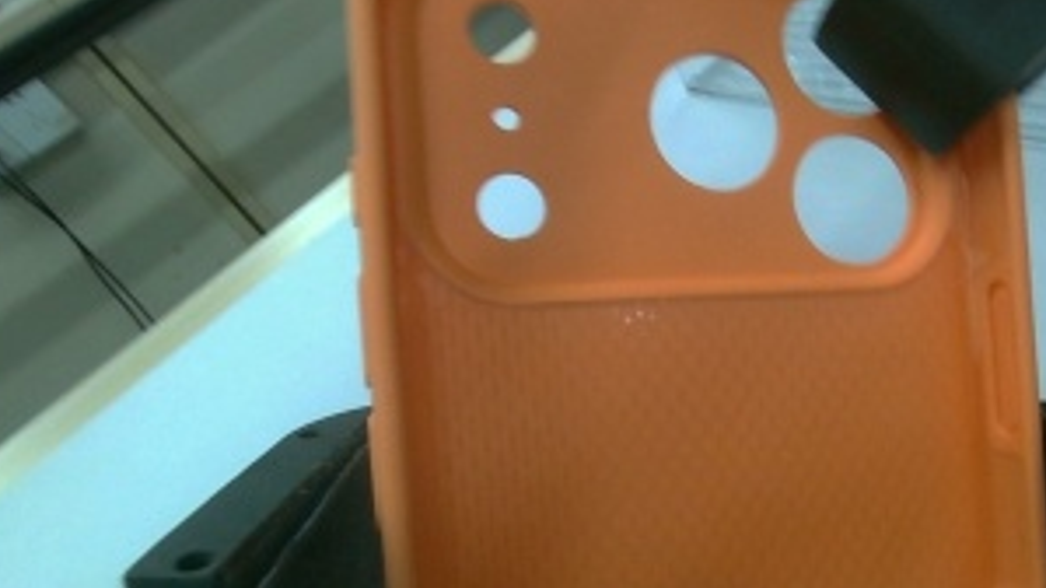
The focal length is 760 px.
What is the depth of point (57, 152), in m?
1.169
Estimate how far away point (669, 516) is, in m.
0.089
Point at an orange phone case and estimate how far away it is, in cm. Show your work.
Position in the image: (708, 421)
Edge pixels: (376, 417), (1032, 373)
Apparent size = √((1032 − 376)² + (417 − 373)²) = 657 px
Real size ≈ 7.1 cm
Distance = focal length × real size / apparent size = 760 × 7.1 / 657 = 8.2 cm
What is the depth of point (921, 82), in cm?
8.8
